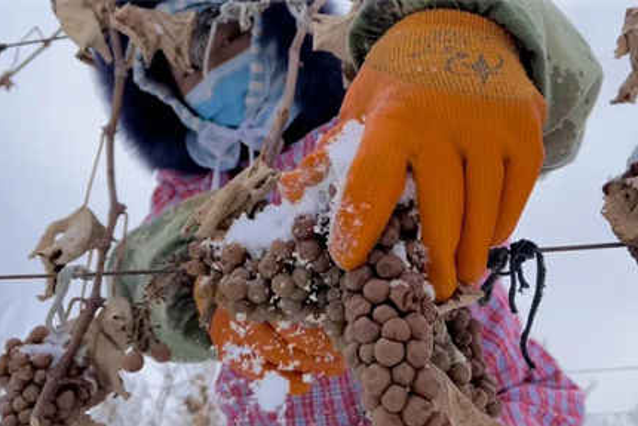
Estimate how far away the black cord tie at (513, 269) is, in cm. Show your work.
Opposite edges: (536, 244), (523, 358)
Actual size ~ 7.1 cm
Apparent size = sqrt((536 - 523)**2 + (358 - 244)**2) = 115 px
Focal length ~ 720 px
Depth = focal length * actual size / apparent size = 720 * 7.1 / 115 = 44.5 cm
